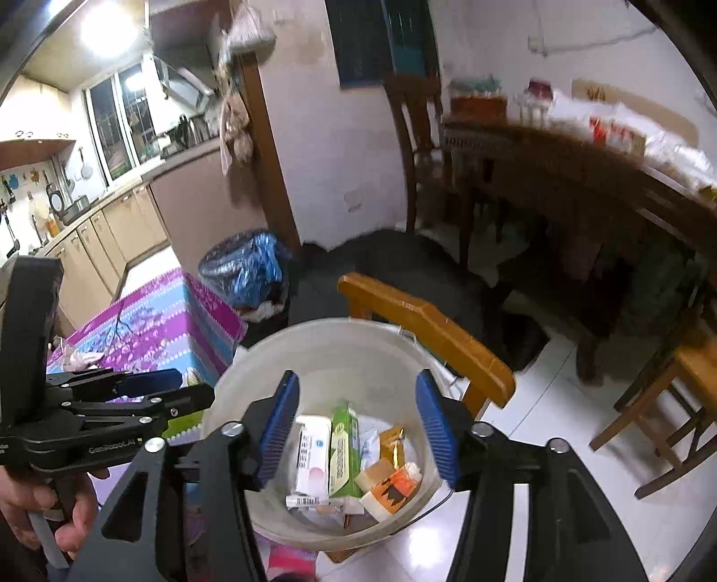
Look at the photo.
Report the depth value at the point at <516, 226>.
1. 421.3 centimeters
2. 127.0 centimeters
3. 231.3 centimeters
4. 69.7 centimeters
2.
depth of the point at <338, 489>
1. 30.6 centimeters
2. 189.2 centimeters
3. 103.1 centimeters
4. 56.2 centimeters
1.
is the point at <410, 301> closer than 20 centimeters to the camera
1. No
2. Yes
1.
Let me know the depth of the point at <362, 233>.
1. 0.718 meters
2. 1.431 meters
2.
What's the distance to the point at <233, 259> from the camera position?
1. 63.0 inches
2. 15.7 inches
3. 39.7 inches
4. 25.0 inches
3.
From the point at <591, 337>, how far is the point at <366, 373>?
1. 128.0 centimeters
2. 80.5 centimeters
2.
